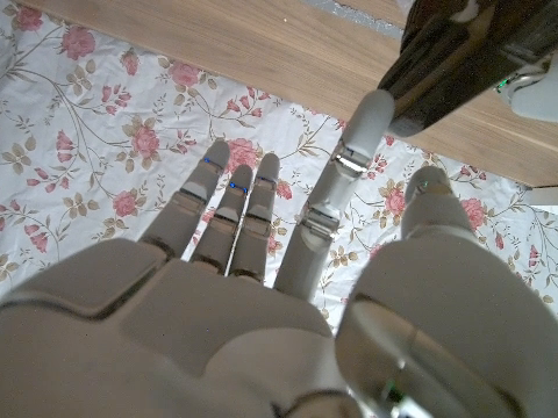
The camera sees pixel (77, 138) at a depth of 51.0cm.
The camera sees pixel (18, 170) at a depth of 49.2cm.
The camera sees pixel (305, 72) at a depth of 45.4cm.
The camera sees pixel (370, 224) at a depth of 62.4cm.
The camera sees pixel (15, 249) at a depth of 49.5cm.
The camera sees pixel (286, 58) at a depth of 43.3cm.
